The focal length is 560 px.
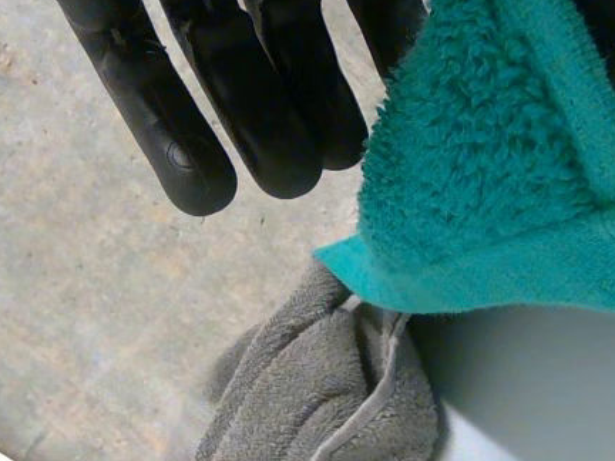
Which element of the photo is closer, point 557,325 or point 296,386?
point 557,325

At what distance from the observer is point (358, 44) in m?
0.64

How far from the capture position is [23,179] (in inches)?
23.62

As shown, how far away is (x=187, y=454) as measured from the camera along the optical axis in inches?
15.97

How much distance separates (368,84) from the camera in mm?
649

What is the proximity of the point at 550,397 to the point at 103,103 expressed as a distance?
0.53m

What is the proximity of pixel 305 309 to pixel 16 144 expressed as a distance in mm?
409

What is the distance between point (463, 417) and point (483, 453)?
26mm

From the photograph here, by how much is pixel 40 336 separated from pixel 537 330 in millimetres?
533

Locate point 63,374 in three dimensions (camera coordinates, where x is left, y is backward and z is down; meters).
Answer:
(0.262, -0.630, 0.155)

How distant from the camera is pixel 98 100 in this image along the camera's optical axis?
0.60m

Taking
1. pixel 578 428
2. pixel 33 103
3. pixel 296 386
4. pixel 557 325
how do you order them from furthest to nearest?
pixel 33 103 > pixel 296 386 > pixel 557 325 > pixel 578 428

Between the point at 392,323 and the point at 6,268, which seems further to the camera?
the point at 6,268

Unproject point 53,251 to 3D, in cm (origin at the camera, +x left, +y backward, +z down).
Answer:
(26.8, -61.3, 2.1)

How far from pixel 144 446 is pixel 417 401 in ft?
1.54

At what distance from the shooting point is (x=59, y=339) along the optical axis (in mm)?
624

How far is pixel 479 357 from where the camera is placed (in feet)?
0.97

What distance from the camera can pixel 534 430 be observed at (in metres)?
0.23

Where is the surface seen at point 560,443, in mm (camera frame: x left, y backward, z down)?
(-101, -219, 85)

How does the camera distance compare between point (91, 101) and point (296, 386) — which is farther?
point (91, 101)

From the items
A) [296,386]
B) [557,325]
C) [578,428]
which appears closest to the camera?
[578,428]

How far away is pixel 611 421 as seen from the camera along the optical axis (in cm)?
20.5

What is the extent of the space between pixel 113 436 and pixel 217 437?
1.203ft
